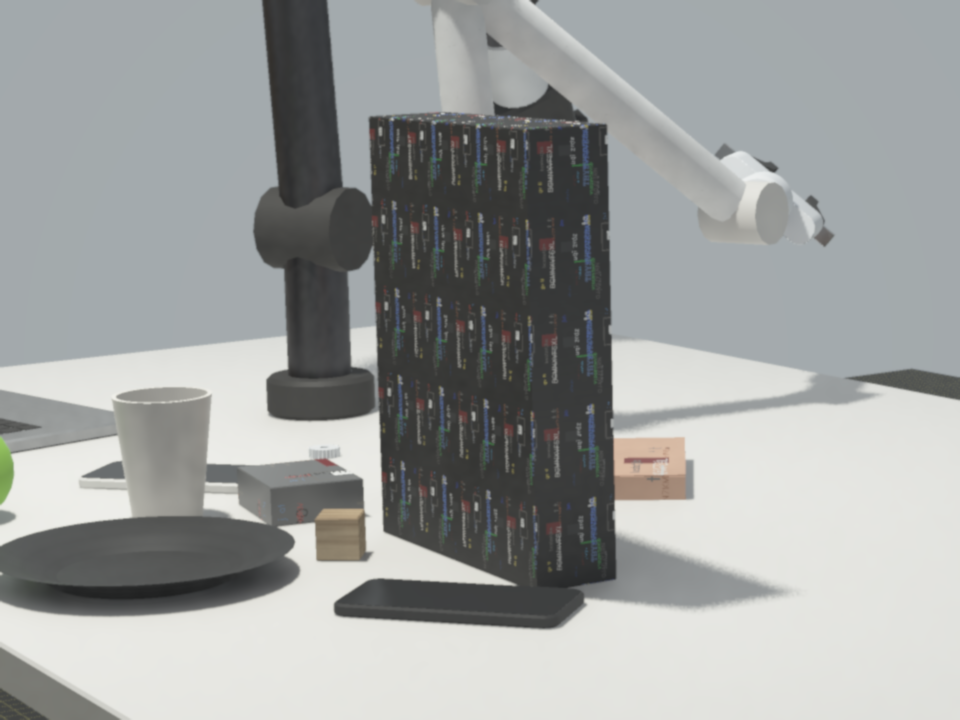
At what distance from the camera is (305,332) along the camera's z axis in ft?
7.250

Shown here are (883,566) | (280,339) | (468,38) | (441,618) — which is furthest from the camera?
(280,339)

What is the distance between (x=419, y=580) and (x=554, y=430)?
128 millimetres

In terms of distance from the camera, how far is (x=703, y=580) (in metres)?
1.596

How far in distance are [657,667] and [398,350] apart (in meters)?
0.388

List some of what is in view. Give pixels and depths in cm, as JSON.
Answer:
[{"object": "gear", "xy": [324, 451], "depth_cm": 202.9}, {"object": "box", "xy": [496, 342], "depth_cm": 158.9}]

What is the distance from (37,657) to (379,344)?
38.0cm

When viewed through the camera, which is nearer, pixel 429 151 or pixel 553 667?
pixel 553 667

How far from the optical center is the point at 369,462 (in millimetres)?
2011

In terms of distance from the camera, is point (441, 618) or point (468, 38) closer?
point (441, 618)

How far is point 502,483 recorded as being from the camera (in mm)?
1600

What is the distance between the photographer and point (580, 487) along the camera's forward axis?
62.26 inches

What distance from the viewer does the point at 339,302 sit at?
7.259ft

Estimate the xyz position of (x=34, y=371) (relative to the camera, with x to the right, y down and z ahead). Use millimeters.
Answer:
(-449, 12, 2529)

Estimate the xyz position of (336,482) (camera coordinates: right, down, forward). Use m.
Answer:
(-0.103, 0.088, 1.798)

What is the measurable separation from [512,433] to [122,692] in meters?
0.326

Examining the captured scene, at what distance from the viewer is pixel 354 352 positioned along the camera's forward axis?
2595 mm

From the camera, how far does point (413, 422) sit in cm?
170.1
